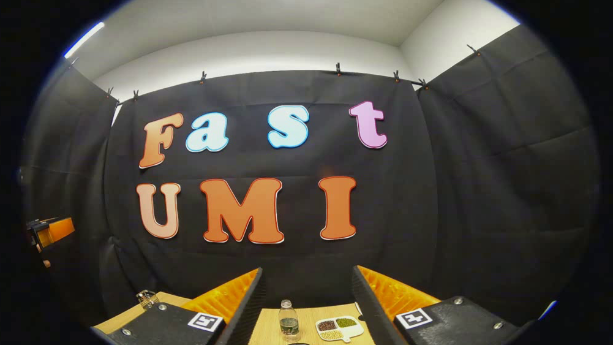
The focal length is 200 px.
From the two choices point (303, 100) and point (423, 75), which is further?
point (423, 75)

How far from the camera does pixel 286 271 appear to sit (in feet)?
2.521

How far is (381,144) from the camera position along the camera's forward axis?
0.953 m

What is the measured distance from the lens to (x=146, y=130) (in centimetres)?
79.5

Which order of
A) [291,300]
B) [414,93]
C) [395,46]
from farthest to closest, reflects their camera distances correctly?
[395,46] → [414,93] → [291,300]

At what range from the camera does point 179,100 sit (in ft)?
2.920

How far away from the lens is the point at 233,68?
47.74 inches

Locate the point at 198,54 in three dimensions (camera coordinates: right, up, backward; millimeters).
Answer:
(-902, 1150, -1191)

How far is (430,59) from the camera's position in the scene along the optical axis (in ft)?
4.330

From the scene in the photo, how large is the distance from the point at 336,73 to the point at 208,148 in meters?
0.865

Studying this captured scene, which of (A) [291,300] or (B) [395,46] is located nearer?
(A) [291,300]

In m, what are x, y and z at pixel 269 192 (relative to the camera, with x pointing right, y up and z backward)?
(-0.156, -0.097, -0.820)

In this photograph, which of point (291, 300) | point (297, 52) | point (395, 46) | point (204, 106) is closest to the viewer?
point (291, 300)

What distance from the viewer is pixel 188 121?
2.785 ft

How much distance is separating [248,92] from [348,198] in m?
0.805

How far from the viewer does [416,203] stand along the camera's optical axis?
0.878 metres

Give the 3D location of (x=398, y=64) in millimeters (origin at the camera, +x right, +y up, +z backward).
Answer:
(935, 1284, -1574)

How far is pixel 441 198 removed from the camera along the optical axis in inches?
34.05

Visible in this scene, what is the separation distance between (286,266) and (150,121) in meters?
1.136

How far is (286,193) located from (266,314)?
2.013 ft

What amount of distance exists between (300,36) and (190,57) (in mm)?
1010

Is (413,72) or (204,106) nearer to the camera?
(204,106)

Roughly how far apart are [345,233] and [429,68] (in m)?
1.840
